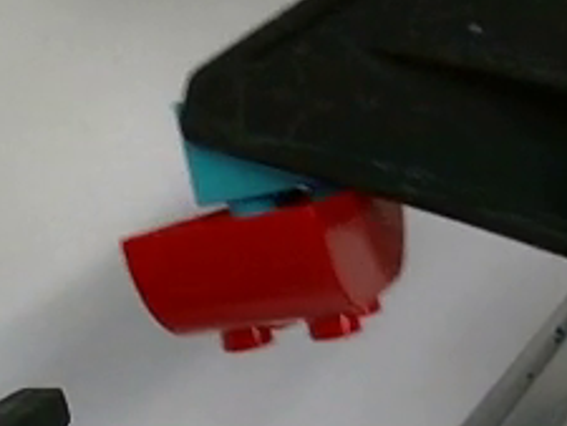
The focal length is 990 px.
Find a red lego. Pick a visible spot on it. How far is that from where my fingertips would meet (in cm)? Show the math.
Where the fingertips would meet: pixel (310, 422), depth ≈ 14.9 cm
Red lego: pixel (313, 263), depth ≈ 15.4 cm
Ahead = object depth - fingertip depth = 15.4 - 14.9 = 0.5 cm
Right of the fingertips ≈ 0.0 cm
Down from the fingertips ≈ -2.4 cm
Total distance = √(ahead² + right² + down²) = √(0.5² + 0.0² + (-2.4)²) = 2.5 cm
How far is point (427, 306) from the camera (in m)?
0.470
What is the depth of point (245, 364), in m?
0.402
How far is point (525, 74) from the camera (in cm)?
14.8
